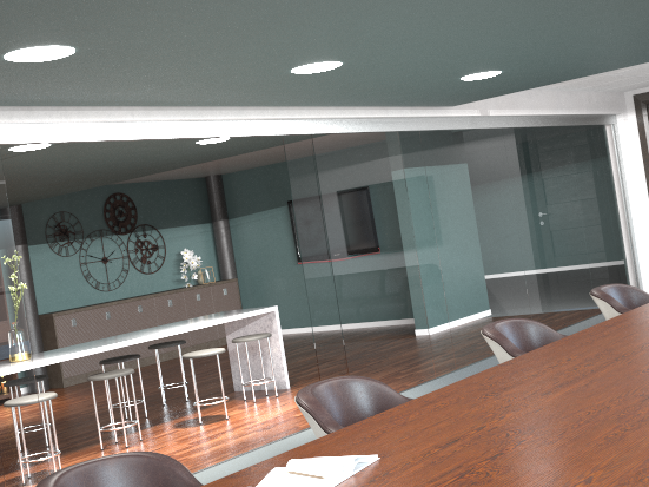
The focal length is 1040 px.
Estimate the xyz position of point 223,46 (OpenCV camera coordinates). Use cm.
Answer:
(-40, -78, 413)

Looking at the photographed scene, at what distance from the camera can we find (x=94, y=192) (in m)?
12.7

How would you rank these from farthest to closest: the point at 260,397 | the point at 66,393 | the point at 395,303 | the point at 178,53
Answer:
the point at 66,393 > the point at 260,397 > the point at 395,303 > the point at 178,53

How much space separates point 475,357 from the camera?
791cm

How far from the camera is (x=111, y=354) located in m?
12.1

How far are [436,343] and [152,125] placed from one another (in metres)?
2.91

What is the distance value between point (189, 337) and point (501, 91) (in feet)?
22.5

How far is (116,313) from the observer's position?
40.1 ft

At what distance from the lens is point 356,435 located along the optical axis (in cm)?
276

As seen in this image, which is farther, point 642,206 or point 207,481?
point 642,206

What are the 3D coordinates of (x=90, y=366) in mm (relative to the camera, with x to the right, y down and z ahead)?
(-2630, 1374, 11862)

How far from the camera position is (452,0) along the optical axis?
3893 millimetres

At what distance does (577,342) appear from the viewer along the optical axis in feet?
12.5

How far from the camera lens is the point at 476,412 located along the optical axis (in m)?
2.81

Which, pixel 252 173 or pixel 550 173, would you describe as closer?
pixel 550 173

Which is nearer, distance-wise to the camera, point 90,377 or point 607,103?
point 90,377

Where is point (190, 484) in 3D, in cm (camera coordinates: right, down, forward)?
(-34, 61, 267)

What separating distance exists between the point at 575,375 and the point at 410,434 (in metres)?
0.72

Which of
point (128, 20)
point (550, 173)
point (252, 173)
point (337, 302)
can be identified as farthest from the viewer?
point (252, 173)

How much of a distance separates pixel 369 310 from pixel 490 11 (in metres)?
3.08

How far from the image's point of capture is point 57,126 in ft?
16.8

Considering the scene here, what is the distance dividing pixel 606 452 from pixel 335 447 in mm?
746

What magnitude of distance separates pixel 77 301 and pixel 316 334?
6473 mm
